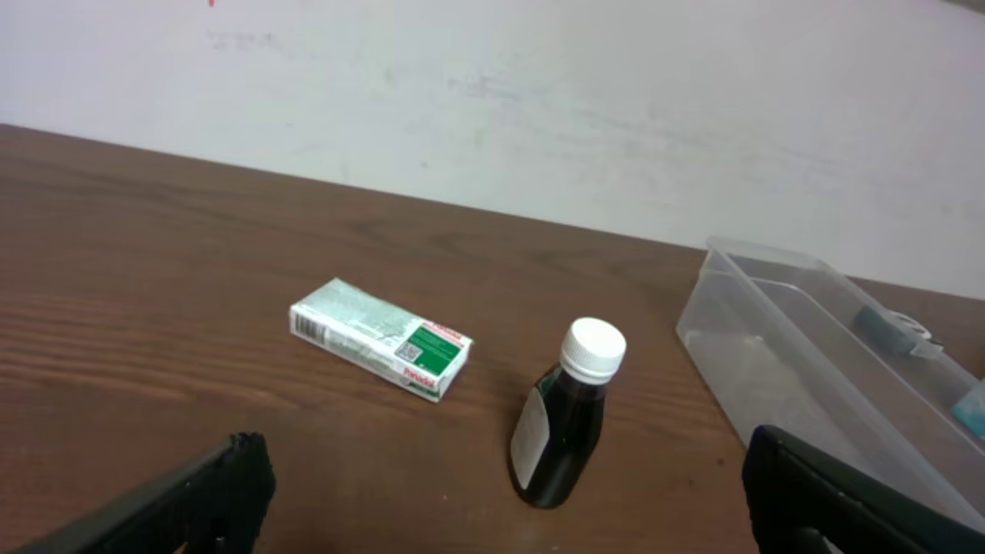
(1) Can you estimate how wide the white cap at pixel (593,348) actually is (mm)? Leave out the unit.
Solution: 29
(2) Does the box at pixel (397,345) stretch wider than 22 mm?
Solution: yep
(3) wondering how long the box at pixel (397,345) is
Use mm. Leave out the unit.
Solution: 123
